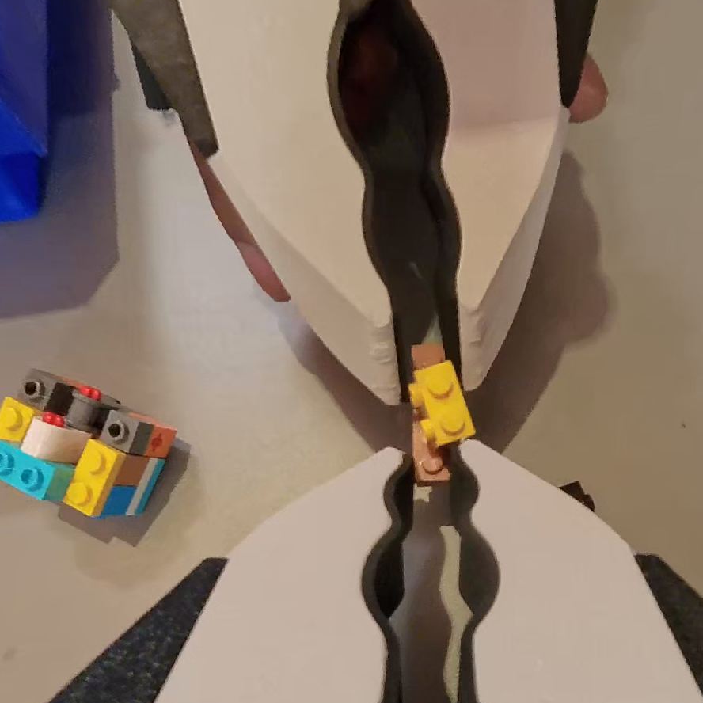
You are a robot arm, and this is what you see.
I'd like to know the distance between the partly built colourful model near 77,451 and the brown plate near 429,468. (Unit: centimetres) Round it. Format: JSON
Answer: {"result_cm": 8}
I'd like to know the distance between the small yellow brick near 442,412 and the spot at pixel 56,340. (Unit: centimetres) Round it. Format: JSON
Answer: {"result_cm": 12}
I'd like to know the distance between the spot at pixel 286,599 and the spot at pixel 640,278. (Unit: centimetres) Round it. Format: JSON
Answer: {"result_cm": 14}
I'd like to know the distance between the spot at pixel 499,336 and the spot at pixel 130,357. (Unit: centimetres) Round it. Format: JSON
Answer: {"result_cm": 11}
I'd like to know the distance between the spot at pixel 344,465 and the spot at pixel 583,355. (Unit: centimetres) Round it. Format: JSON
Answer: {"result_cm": 7}
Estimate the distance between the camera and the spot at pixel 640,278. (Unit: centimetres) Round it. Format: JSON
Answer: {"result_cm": 18}
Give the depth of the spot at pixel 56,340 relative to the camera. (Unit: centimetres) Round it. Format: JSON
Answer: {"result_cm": 20}
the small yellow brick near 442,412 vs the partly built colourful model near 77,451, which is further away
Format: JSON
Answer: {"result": "partly built colourful model"}
